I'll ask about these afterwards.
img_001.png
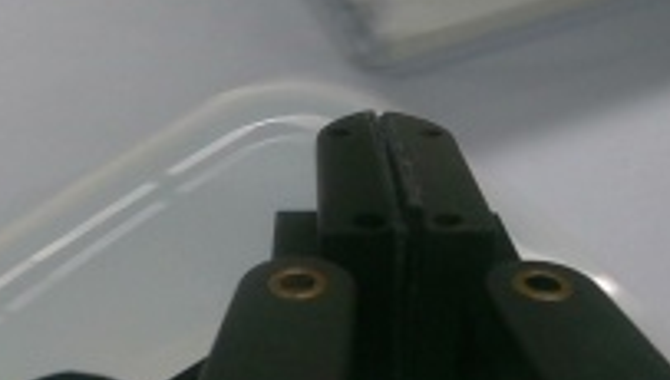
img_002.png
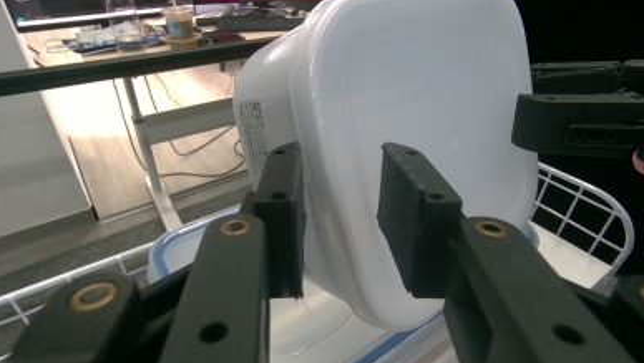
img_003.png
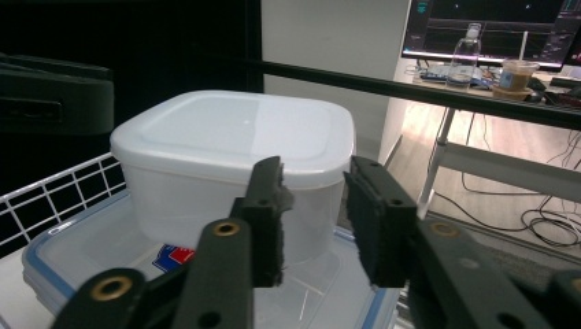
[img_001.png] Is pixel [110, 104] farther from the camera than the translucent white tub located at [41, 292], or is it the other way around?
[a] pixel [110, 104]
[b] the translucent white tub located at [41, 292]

a

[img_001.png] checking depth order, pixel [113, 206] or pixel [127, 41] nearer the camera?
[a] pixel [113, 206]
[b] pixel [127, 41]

a

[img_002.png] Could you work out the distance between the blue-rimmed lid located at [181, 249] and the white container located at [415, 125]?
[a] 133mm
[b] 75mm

a

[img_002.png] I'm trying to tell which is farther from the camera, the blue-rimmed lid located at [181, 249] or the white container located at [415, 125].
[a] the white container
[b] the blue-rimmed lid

b

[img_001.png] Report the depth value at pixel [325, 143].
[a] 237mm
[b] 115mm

b

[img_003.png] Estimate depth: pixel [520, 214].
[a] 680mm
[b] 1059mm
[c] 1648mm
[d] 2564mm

c

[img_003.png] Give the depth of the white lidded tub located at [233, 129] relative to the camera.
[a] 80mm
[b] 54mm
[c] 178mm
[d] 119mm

c

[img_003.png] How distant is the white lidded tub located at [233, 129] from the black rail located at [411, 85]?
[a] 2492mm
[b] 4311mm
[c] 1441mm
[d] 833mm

d

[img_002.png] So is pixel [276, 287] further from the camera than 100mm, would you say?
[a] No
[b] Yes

a

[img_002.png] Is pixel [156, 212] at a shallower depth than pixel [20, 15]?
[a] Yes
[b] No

b

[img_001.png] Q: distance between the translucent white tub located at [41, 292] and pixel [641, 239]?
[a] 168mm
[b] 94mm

a

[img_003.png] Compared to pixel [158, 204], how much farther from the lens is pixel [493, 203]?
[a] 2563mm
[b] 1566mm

b

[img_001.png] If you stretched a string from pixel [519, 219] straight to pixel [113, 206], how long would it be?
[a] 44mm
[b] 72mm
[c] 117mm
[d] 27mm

c

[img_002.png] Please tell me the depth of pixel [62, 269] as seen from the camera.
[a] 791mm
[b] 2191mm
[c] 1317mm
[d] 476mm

c

